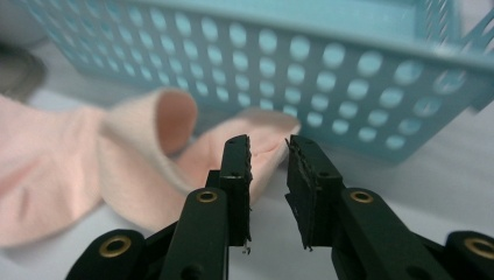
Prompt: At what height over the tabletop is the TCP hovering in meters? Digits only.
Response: 0.044

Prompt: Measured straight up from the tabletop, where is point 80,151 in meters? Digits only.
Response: 0.000

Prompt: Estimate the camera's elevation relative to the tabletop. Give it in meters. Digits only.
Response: 0.143

